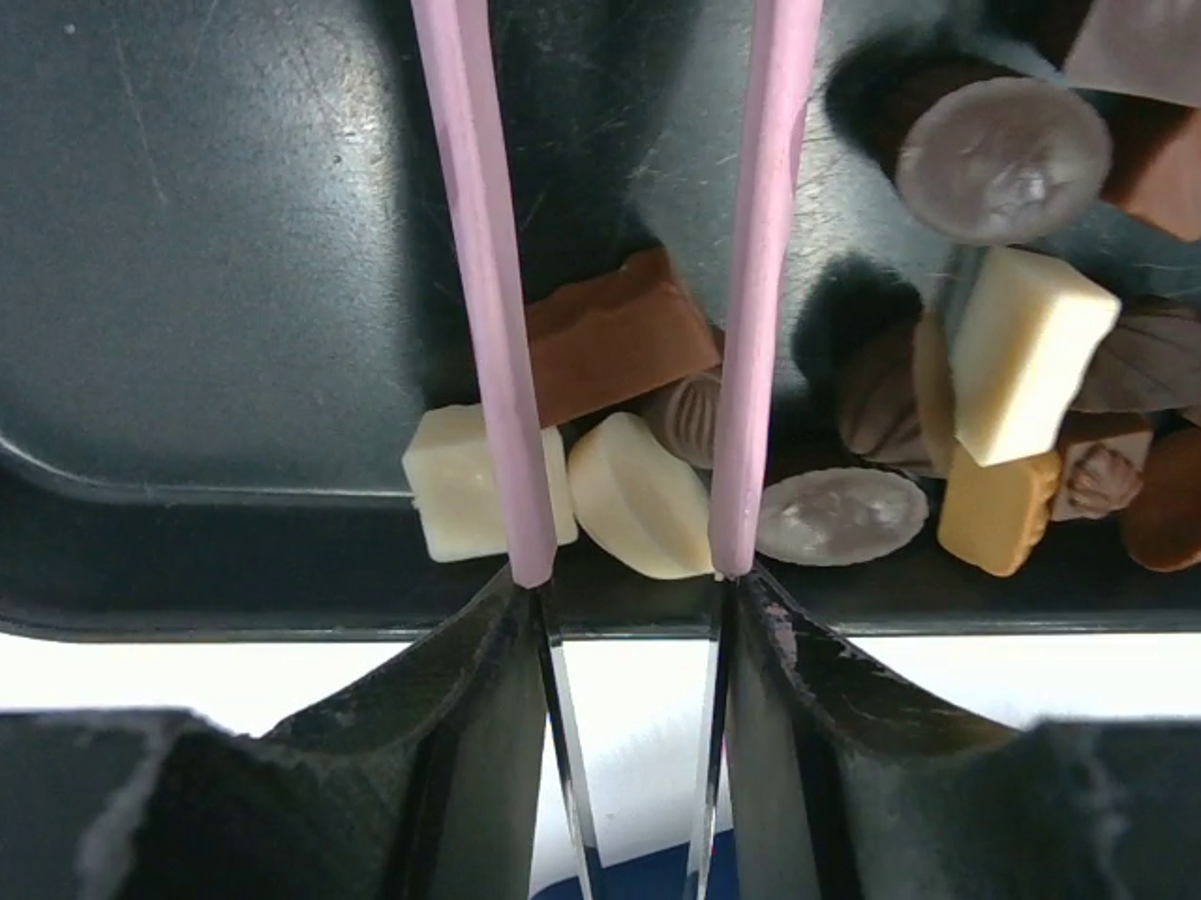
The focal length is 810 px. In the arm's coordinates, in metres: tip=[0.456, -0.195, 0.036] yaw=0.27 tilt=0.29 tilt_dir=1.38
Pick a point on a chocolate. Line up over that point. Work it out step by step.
Chocolate: at (1160, 370)
Spot straight below the gripper: (634, 552)
Offset right in the image ≈ 0.091 m
Offset up in the image ≈ 0.033 m
Image right, in the arm's axes = (cos(yaw), sin(yaw)) = (cos(0.27), sin(0.27)) = (0.964, 0.267)
Image up, in the arm's axes = (-sin(yaw), cos(yaw)) = (-0.267, 0.964)
Move = offset right × image right + offset up × image up = 0.091 × (0.964, 0.267) + 0.033 × (-0.267, 0.964) = (0.079, 0.056) m
New position = tip + move = (0.456, -0.195) + (0.079, 0.056) = (0.535, -0.139) m
Distance to move = √(0.079² + 0.056²) = 0.097 m
Lined up to begin with (within 0.02 m)? 0.097 ≥ 0.02, so no
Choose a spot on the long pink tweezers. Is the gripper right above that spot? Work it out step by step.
Long pink tweezers: at (783, 42)
Spot straight below the gripper: (634, 552)
Offset right in the image ≈ 0.014 m
Offset up in the image ≈ 0.088 m
Image right, in the arm's axes = (cos(yaw), sin(yaw)) = (cos(0.27), sin(0.27)) = (0.964, 0.267)
Image up, in the arm's axes = (-sin(yaw), cos(yaw)) = (-0.267, 0.964)
Move = offset right × image right + offset up × image up = 0.014 × (0.964, 0.267) + 0.088 × (-0.267, 0.964) = (-0.010, 0.089) m
New position = tip + move = (0.456, -0.195) + (-0.010, 0.089) = (0.446, -0.106) m
Distance to move = √((-0.010)² + 0.089²) = 0.090 m
Lined up (within 0.02 m)? 0.090 ≥ 0.02, so no
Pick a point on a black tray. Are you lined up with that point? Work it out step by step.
Black tray: at (154, 323)
Spot straight below the gripper: (634, 552)
Offset right in the image ≈ -0.076 m
Offset up in the image ≈ 0.043 m
Image right, in the arm's axes = (cos(yaw), sin(yaw)) = (cos(0.27), sin(0.27)) = (0.964, 0.267)
Image up, in the arm's axes = (-sin(yaw), cos(yaw)) = (-0.267, 0.964)
Move = offset right × image right + offset up × image up = -0.076 × (0.964, 0.267) + 0.043 × (-0.267, 0.964) = (-0.085, 0.021) m
New position = tip + move = (0.456, -0.195) + (-0.085, 0.021) = (0.371, -0.174) m
Distance to move = √((-0.085)² + 0.021²) = 0.088 m
Lined up (within 0.02 m)? 0.088 ≥ 0.02, so no
